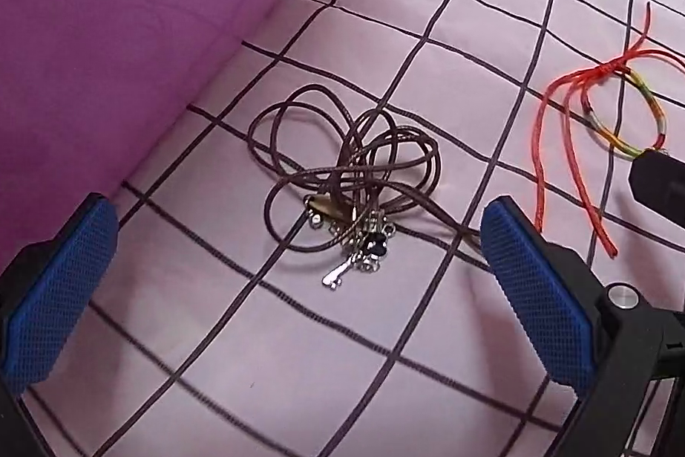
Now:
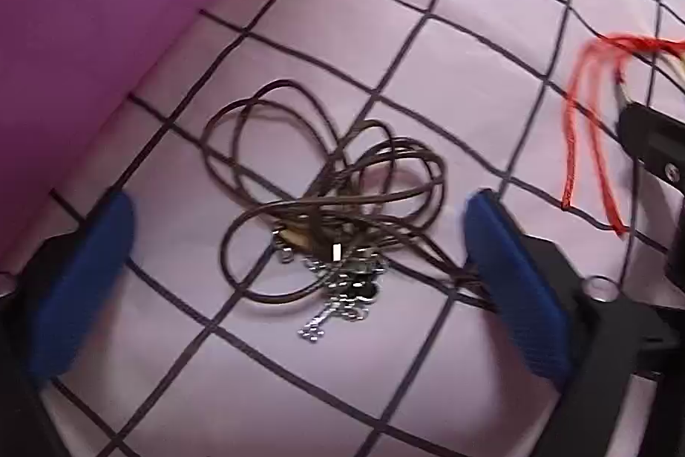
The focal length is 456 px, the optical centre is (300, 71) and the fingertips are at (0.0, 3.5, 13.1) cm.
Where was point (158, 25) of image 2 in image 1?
[209, 50]
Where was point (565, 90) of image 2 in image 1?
[541, 93]
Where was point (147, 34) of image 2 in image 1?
[203, 55]
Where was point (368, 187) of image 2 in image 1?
[377, 162]
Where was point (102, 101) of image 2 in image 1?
[164, 107]
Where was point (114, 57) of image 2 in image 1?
[179, 71]
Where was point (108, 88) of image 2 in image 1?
[170, 96]
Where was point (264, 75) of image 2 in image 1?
[295, 85]
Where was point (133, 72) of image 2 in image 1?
[191, 86]
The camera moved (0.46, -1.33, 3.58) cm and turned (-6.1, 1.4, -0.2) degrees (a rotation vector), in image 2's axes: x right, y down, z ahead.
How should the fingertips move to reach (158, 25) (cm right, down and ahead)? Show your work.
Same point in image 1: (209, 50)
Lens distortion: too large to triangulate
Depth ~ 13.3 cm
Right of the camera ~ -4.3 cm
Down from the camera ~ -1.4 cm
From the fingertips = (right, down, depth) - fingertips = (-4.3, -1.4, 13.3) - (0.0, 3.5, 13.1) = (-4.3, -4.9, 0.2) cm
Would the fingertips close on that exact spot? no
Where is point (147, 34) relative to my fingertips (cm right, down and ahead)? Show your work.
Same point in image 1: (203, 55)
Lens distortion: too large to triangulate
Depth ~ 12.9 cm
Right of the camera ~ -4.5 cm
Down from the camera ~ -1.1 cm
From the fingertips = (right, down, depth) - fingertips = (-4.5, -1.1, 12.9) - (0.0, 3.5, 13.1) = (-4.5, -4.6, -0.2) cm
Would the fingertips close on that exact spot? no
